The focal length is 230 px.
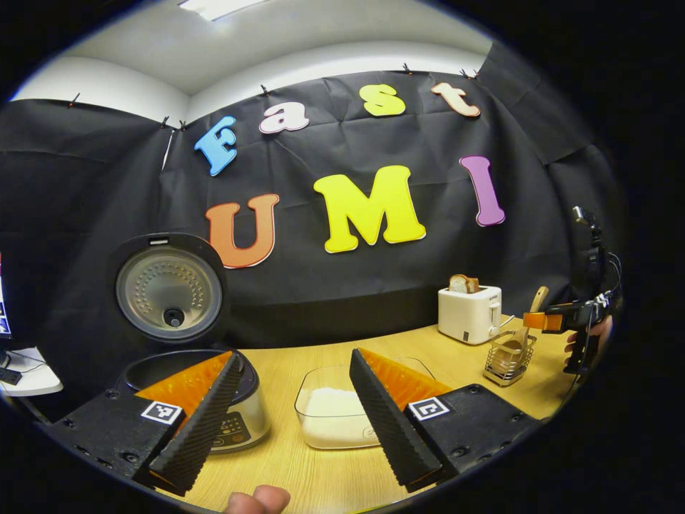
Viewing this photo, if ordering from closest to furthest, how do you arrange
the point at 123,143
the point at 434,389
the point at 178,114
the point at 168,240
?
the point at 434,389 → the point at 168,240 → the point at 123,143 → the point at 178,114

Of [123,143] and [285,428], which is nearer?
[285,428]

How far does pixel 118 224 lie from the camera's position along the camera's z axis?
580 millimetres

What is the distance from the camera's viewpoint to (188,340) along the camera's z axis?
1.049 feet

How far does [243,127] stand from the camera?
82.3cm

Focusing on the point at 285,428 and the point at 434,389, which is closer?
the point at 434,389

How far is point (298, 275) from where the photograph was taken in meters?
0.756

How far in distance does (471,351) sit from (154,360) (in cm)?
69.3

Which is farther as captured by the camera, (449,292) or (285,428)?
(449,292)

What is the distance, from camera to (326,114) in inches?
30.75

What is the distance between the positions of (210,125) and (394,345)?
1388mm

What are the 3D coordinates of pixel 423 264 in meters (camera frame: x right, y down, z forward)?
(0.269, 0.027, 0.712)

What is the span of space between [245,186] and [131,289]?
0.684 metres

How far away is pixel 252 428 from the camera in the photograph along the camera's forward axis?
19.2cm

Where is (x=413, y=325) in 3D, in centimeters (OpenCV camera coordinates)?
(25.8, 26.5, 73.5)

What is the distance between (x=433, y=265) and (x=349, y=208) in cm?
35.5

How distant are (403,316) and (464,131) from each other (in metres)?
0.843

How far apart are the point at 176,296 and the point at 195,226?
61.4cm

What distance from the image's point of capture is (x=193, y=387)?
76 mm

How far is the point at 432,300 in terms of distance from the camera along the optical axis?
71.7cm

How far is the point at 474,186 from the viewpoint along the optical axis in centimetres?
66.9

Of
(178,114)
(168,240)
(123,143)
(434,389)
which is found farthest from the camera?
(178,114)

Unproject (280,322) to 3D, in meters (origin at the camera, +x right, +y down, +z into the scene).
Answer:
(-0.209, 0.262, 0.739)
